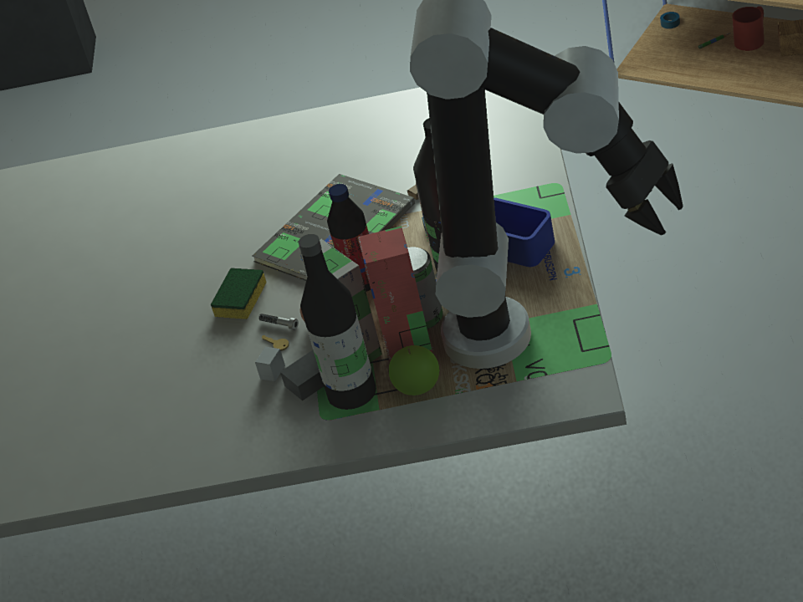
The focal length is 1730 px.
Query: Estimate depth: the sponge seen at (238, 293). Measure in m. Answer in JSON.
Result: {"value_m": 2.82}
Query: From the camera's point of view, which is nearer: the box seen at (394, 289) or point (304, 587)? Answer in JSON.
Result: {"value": "box seen at (394, 289)"}
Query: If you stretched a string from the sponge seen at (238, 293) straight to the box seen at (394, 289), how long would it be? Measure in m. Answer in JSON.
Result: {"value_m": 0.37}
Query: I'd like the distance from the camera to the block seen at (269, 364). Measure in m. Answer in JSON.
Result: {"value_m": 2.66}
